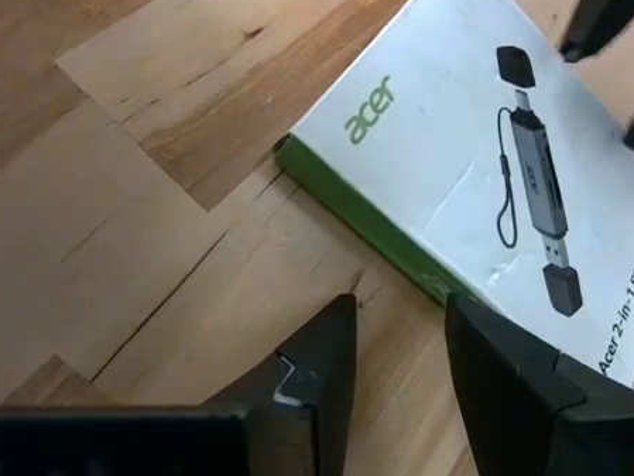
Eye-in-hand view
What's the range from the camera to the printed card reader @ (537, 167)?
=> 13.2 centimetres
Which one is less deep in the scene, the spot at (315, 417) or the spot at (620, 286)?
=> the spot at (315, 417)
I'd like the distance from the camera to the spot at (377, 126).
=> 11.4 centimetres
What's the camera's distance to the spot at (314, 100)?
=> 12.4 centimetres
